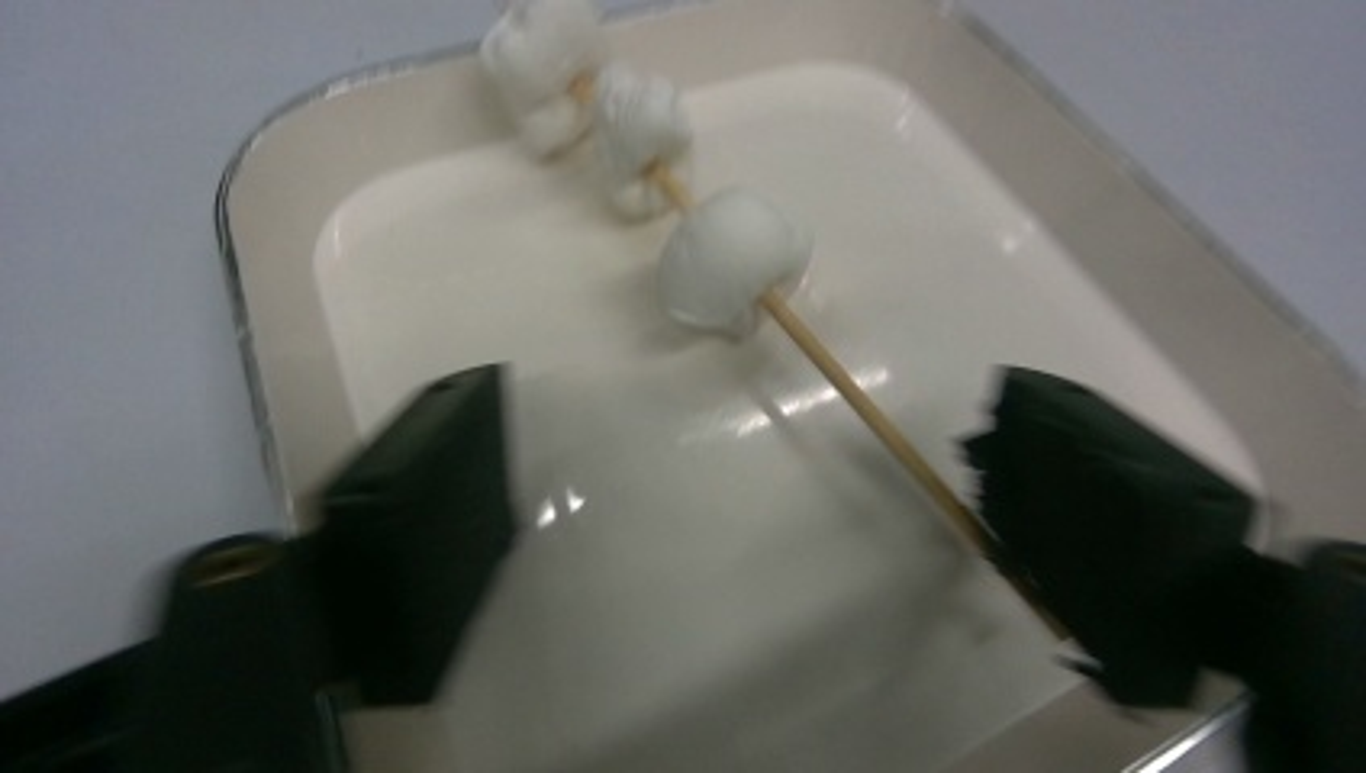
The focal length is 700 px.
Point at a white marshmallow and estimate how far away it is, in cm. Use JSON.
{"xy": [736, 249], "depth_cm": 10.4}
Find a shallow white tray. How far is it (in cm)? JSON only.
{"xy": [745, 620], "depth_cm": 10.1}
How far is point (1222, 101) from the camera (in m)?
0.169
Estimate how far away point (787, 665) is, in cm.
9.8
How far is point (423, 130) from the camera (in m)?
0.138
